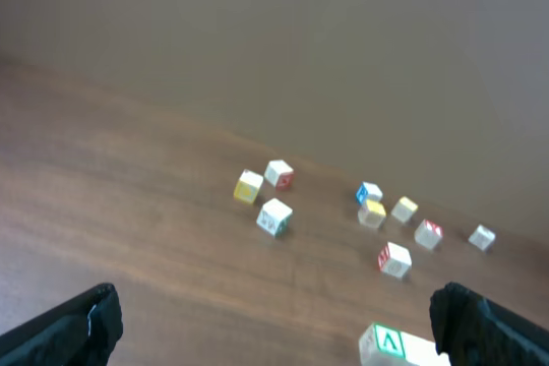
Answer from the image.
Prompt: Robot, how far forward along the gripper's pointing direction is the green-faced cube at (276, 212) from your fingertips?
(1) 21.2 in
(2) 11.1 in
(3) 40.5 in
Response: (2) 11.1 in

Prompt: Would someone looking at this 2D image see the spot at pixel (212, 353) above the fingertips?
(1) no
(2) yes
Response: (1) no

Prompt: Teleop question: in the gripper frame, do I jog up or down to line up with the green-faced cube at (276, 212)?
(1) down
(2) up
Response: (1) down

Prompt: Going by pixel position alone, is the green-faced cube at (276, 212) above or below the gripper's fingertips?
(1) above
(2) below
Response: (1) above

